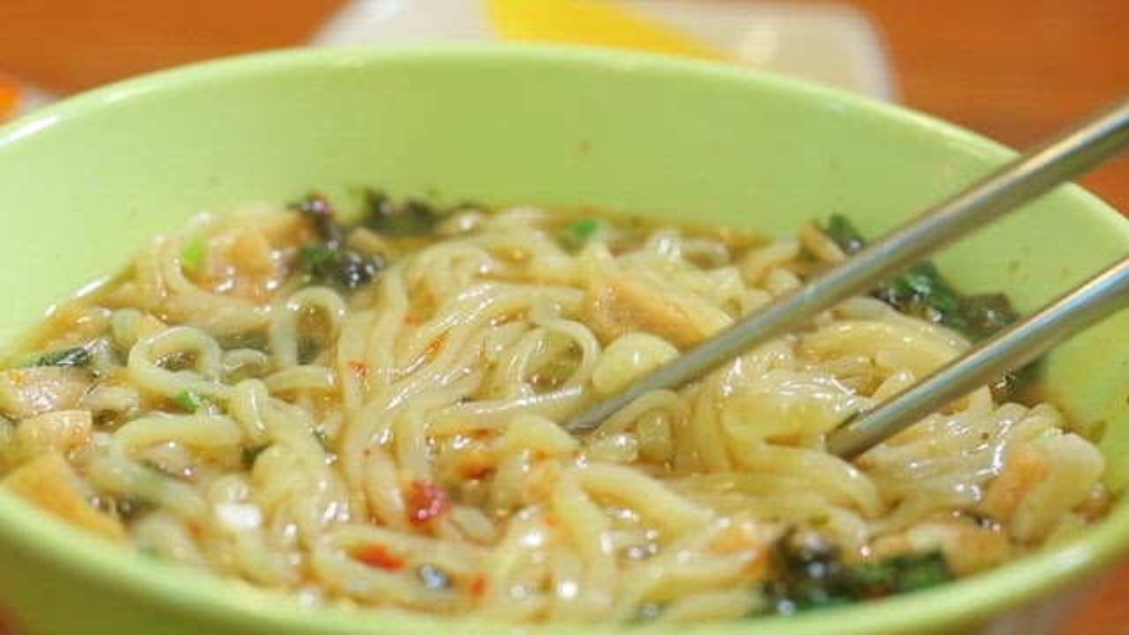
Does the metal chopstick at (x=986, y=360) fall at a range of less than 500mm from the camera? True or false?

true

Does the spot at (x=143, y=283) fall at a range of less than 180mm from the camera? True or false?

false

Does the spot at (x=404, y=212) fall at a range of less than 600mm from the camera? True or false?

true

